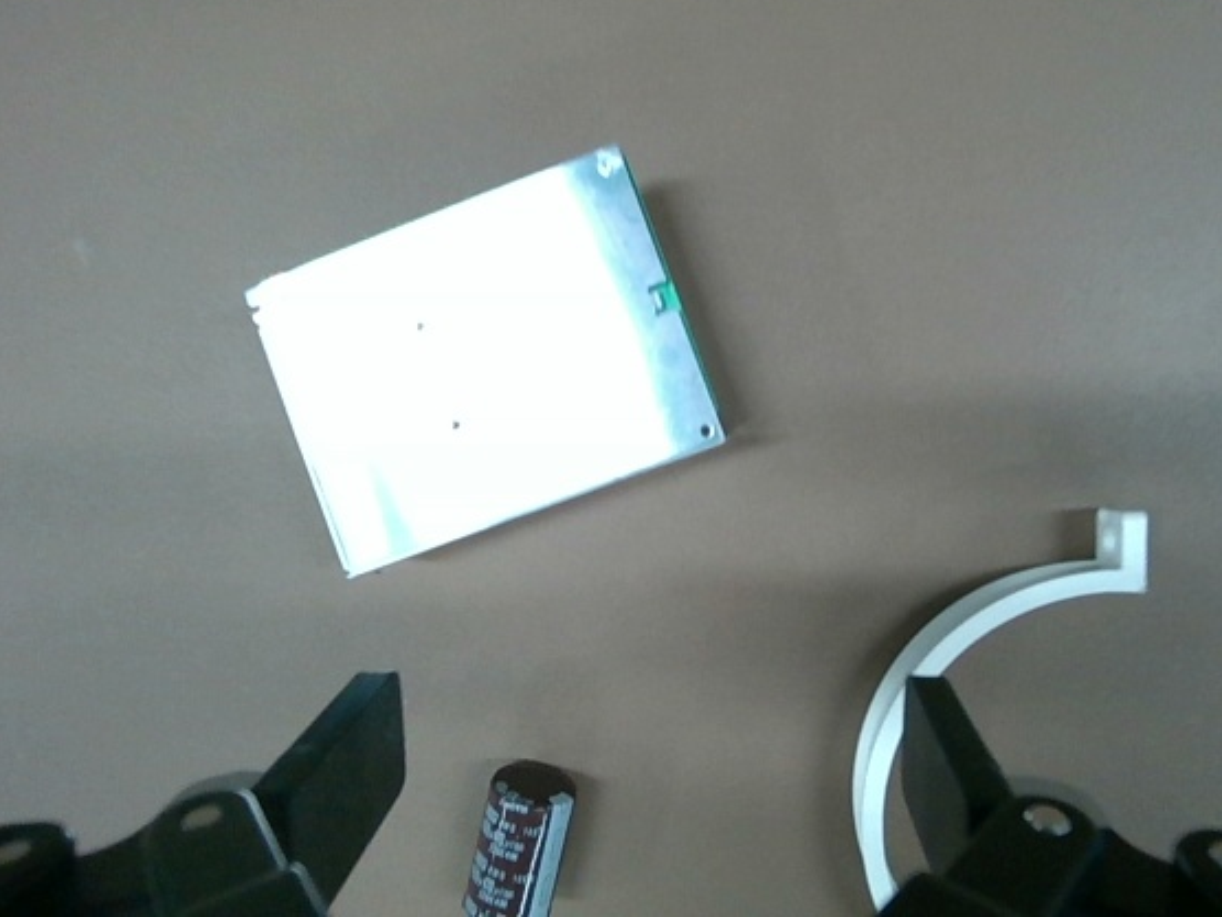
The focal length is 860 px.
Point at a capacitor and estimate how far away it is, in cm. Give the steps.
Location: (530, 801)
Edge pixels: (480, 833), (561, 852)
Apparent span = sqrt((561 - 480)^2 + (852 - 833)^2) = 83 px
Physical span: about 2.8 cm
Depth = focal length * physical span / apparent span = 860 * 2.8 / 83 = 29.0 cm
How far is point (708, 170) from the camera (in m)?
0.302
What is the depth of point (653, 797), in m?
0.305
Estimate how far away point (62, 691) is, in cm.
31.8
